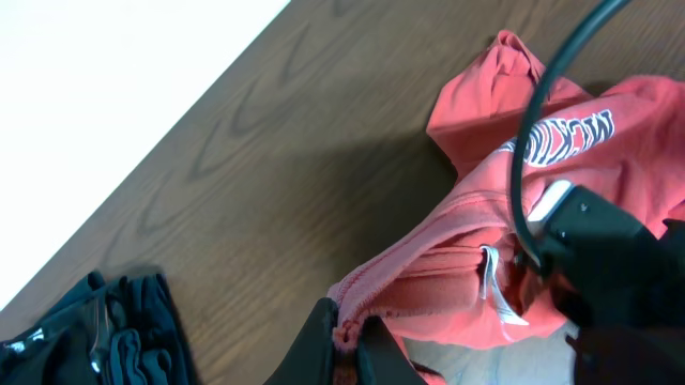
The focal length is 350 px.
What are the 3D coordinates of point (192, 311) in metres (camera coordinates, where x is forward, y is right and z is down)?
(0.454, -0.201, 0.156)

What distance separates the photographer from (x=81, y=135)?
18.71 inches

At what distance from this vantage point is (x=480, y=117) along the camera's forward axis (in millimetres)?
389

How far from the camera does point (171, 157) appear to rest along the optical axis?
544mm

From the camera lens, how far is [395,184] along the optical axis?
424mm

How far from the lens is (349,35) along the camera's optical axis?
0.513m

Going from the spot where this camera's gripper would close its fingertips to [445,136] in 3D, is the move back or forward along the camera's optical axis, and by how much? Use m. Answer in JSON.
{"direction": "forward", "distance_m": 0.306}

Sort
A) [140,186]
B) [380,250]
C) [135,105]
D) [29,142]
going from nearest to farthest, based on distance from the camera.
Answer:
[380,250], [29,142], [135,105], [140,186]

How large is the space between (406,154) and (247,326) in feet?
0.945

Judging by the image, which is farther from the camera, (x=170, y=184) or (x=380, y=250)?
(x=170, y=184)

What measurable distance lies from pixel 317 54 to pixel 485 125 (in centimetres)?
27.5

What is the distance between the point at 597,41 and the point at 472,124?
0.602 ft

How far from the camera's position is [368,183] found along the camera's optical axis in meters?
0.435

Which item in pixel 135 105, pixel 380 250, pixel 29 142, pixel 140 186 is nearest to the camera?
pixel 380 250

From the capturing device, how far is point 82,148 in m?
0.488

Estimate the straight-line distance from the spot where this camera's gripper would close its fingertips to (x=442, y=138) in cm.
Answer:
34.3

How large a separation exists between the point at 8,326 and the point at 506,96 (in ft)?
2.583

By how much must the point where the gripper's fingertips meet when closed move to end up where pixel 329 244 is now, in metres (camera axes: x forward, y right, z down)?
(0.331, -0.019, 0.029)

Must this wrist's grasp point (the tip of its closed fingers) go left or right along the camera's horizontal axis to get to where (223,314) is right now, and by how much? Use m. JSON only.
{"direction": "left", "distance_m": 0.154}

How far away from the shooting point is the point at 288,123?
0.497 m

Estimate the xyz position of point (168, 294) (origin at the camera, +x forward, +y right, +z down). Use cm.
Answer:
(46.9, -24.0, 13.8)

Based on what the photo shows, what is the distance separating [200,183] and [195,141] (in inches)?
2.92

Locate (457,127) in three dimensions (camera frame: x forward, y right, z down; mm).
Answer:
(398, 129, -75)

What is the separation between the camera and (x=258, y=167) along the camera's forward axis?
490 mm

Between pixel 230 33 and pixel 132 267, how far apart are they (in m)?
0.382

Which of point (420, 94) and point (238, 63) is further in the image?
point (238, 63)
